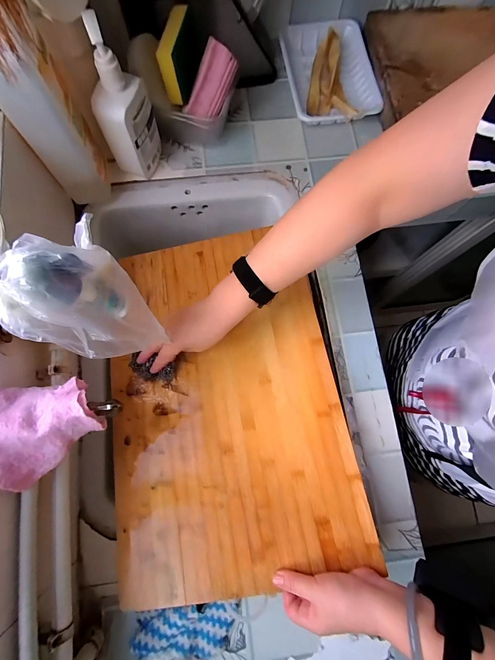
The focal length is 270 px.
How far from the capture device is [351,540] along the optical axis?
1.078 ft

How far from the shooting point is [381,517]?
39.7 cm

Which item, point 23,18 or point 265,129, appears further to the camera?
point 265,129

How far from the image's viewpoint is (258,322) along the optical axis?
1.466ft

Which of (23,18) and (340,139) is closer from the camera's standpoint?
(23,18)

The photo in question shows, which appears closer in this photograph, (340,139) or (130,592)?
(130,592)

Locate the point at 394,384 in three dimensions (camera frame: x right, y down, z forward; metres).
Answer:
(0.281, 0.110, 0.517)

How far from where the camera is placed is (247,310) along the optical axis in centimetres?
35.4

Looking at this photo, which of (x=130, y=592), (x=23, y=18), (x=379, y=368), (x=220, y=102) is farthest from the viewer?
(x=220, y=102)

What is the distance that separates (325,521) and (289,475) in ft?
0.23

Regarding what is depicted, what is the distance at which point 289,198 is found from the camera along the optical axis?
54.8 cm

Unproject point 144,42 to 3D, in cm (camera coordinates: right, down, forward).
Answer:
(-16.3, -44.5, 46.4)

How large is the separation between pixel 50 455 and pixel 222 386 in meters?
0.23

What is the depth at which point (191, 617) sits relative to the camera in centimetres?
31.9

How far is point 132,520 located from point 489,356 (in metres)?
0.46

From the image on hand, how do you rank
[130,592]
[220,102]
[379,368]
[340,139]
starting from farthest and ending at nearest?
1. [340,139]
2. [220,102]
3. [379,368]
4. [130,592]

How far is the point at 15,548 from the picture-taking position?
12.08 inches

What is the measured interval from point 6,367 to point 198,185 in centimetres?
44.5

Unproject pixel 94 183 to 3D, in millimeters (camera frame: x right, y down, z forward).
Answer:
(-256, -240, 469)

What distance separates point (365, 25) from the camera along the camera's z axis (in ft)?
2.11

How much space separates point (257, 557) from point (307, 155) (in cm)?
68.7

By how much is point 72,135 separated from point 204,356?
0.36 m

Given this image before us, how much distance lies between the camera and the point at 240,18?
52.2 centimetres
